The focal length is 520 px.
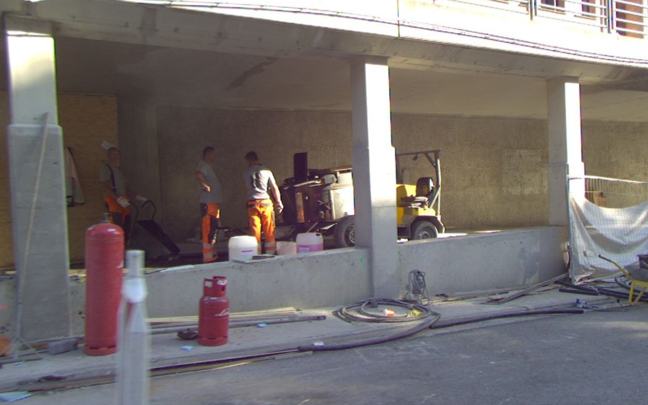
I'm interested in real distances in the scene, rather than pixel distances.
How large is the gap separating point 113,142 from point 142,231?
1.84 meters

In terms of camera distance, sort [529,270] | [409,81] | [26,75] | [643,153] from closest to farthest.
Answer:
[26,75], [529,270], [409,81], [643,153]

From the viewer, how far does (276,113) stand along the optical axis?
37.9 ft

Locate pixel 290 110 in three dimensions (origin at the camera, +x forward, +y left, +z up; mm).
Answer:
(11777, 760, 1988)

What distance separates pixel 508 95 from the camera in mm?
11914

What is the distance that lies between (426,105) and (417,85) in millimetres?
2705

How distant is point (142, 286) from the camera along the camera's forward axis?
18.5ft

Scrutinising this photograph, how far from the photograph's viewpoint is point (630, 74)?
32.1 ft

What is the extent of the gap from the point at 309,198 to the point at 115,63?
3506 mm

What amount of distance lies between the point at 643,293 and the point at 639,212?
2962 mm

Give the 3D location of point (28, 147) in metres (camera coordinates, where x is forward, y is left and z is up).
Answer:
(5.10, 2.85, 0.51)

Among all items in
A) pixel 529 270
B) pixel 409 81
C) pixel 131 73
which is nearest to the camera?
pixel 131 73

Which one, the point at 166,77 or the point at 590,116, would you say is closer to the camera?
the point at 166,77

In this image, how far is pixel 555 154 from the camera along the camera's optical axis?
9193 millimetres

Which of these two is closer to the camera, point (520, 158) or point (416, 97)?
point (416, 97)

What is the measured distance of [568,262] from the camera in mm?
8644

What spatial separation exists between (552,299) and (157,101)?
7865 millimetres

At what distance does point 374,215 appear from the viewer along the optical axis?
7.10 m

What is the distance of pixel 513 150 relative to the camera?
1514cm

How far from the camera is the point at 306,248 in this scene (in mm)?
7159

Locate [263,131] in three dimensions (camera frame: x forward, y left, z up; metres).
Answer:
(11.41, 1.33, 1.49)

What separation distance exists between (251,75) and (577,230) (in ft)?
20.2

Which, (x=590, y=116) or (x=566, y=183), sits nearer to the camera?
(x=566, y=183)
